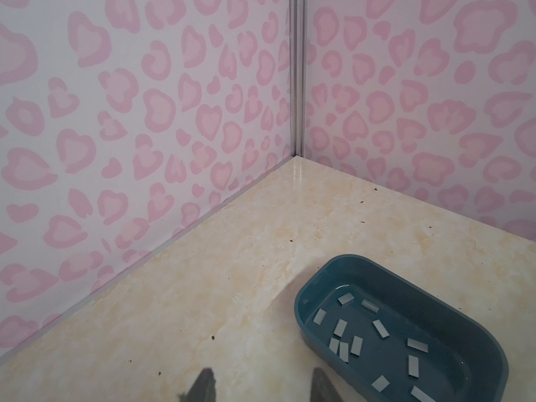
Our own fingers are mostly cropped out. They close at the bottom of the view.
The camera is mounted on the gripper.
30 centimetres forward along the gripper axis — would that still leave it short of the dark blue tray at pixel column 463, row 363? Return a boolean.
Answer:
False
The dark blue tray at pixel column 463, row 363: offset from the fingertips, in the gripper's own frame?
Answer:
28.4 centimetres right, 23.3 centimetres down and 18.8 centimetres forward
